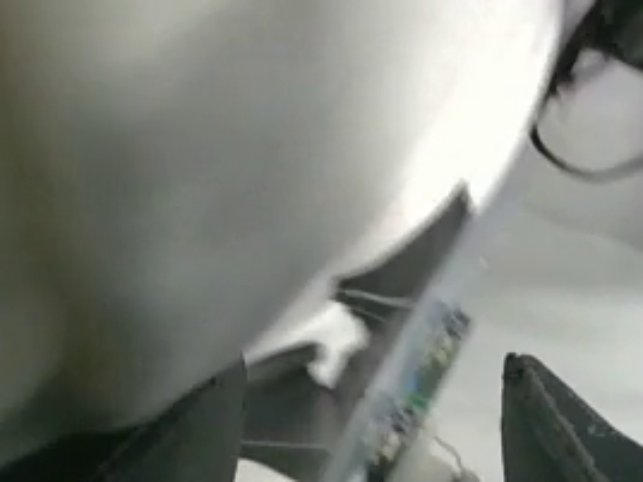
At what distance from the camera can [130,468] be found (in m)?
0.100

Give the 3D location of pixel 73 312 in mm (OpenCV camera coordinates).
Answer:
(-28, 8, 110)

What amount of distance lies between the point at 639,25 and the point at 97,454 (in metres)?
0.159

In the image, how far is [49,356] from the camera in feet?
0.366

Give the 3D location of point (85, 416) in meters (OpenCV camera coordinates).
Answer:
(-0.030, 0.023, 0.123)

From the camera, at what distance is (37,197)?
9.6 cm

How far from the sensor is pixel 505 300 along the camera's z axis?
3.862ft

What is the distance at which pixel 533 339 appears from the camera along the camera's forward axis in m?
1.177

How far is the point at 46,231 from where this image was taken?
0.100 meters

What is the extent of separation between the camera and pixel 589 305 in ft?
3.687

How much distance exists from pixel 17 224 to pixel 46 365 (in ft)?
0.077

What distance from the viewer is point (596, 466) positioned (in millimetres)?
93

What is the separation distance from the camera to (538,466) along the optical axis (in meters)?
0.110

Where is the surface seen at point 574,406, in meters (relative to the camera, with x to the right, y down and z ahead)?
(0.032, 0.021, 0.115)
